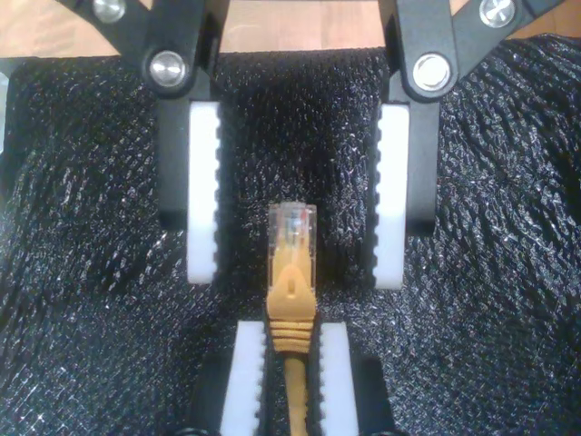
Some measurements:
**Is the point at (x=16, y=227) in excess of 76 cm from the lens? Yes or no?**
no

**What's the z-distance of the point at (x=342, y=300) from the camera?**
41.5 cm

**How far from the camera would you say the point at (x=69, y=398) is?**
40.7 cm

